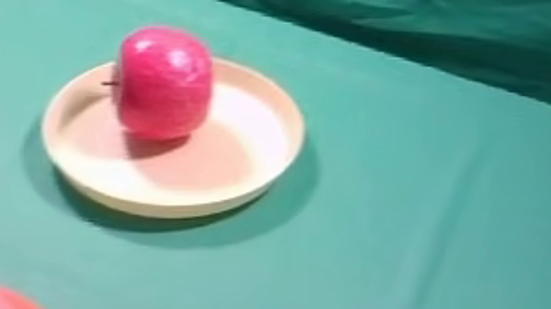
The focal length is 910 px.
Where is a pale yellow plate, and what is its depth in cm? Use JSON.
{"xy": [219, 169], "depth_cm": 64.4}
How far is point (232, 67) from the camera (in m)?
0.723
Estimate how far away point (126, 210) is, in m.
0.600
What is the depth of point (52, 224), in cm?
59.4
